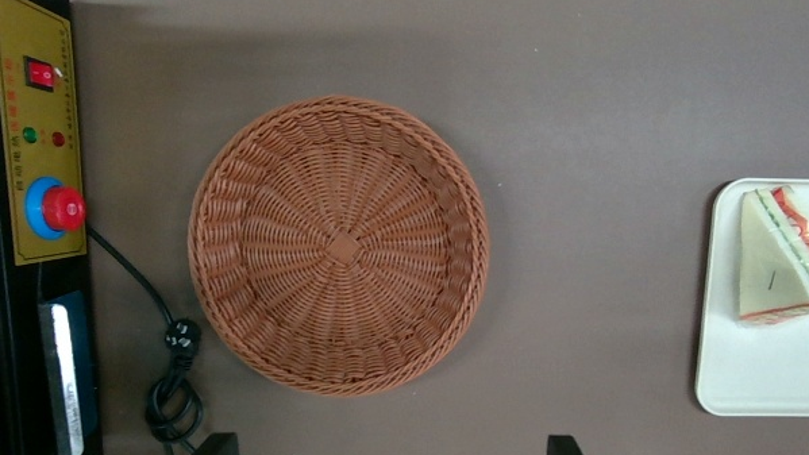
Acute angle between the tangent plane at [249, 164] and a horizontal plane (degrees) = 57
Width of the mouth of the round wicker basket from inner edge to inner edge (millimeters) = 273
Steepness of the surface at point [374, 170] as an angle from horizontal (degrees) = 2
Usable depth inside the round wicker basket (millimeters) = 44
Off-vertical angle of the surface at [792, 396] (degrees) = 89
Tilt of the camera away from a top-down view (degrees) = 4
